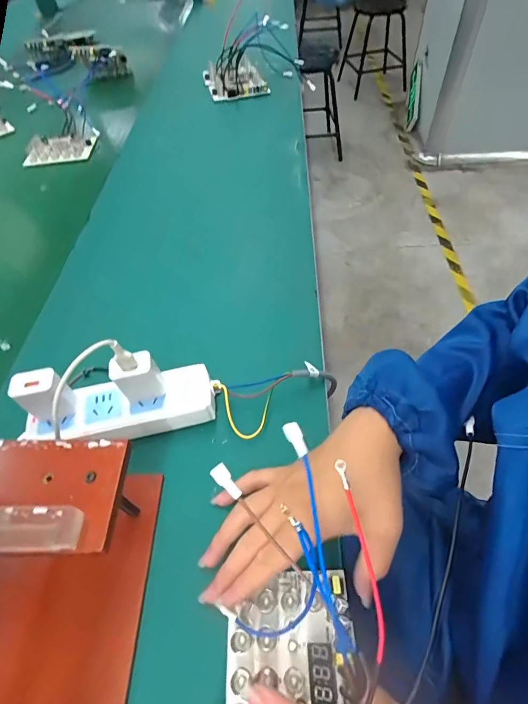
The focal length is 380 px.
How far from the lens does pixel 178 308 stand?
0.93 metres

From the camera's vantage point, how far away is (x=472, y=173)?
192.3 cm

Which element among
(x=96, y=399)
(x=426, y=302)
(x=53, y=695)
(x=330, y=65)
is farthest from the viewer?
(x=330, y=65)

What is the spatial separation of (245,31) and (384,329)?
95.7 centimetres

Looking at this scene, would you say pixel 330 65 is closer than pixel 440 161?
Yes

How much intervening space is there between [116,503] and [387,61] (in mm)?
2839

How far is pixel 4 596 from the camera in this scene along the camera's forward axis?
28.8 centimetres

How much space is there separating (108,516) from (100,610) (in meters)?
0.11

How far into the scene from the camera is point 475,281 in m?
1.46

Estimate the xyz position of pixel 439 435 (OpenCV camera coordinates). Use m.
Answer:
(0.124, 0.059, 0.267)

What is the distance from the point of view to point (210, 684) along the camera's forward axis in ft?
0.89

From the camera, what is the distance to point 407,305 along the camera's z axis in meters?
1.39

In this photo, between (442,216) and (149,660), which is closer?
(149,660)

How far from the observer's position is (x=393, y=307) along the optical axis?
1.39 m

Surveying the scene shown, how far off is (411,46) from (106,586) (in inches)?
105.33

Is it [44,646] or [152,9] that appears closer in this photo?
[44,646]

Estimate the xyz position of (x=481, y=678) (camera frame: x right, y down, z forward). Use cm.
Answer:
(17.2, 25.9, 30.0)

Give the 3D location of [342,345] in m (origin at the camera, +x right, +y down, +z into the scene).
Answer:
(0.282, -0.024, 1.355)

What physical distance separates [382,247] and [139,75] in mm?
1284

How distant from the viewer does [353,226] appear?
1.70 meters

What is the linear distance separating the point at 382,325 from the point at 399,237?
18.34 inches

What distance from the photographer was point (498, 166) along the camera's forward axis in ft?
6.27

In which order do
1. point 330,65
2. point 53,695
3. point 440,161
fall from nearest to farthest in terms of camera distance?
point 53,695 → point 330,65 → point 440,161
